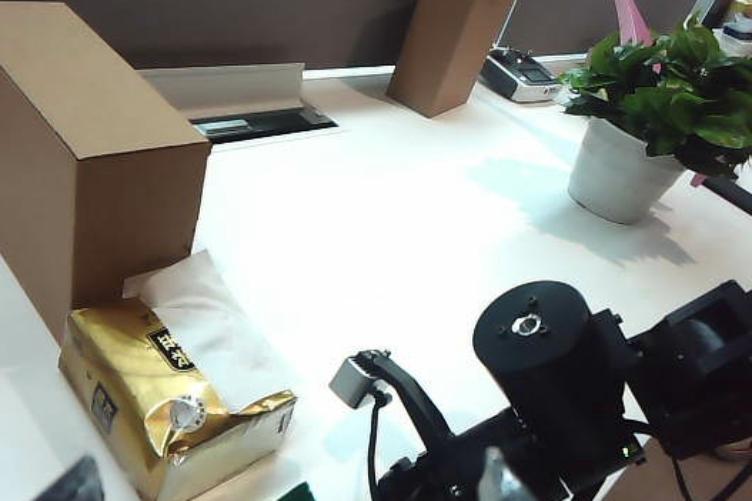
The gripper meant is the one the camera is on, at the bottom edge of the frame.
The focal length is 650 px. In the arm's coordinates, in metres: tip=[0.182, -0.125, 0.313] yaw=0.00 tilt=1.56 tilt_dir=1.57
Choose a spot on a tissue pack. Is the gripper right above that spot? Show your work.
Tissue pack: pixel (164, 423)
Going straight down, the gripper lands: below the picture
Offset right in the picture ≈ -0.053 m
Offset up in the picture ≈ 0.209 m
Picture right, in the arm's axes = (cos(yaw), sin(yaw)) = (cos(0.00), sin(0.00)) = (1.000, 0.000)
Picture up, in the arm's axes = (-sin(yaw), cos(yaw)) = (0.000, 1.000)
Move = offset right × picture right + offset up × picture up = -0.053 × (1.000, 0.000) + 0.209 × (0.000, 1.000) = (-0.053, 0.209) m
New position = tip + move = (0.182, -0.125) + (-0.053, 0.209) = (0.129, 0.084) m
Distance to move = √((-0.053)² + 0.209²) = 0.216 m
Lined up (within 0.02 m)? 0.216 ≥ 0.02, so no
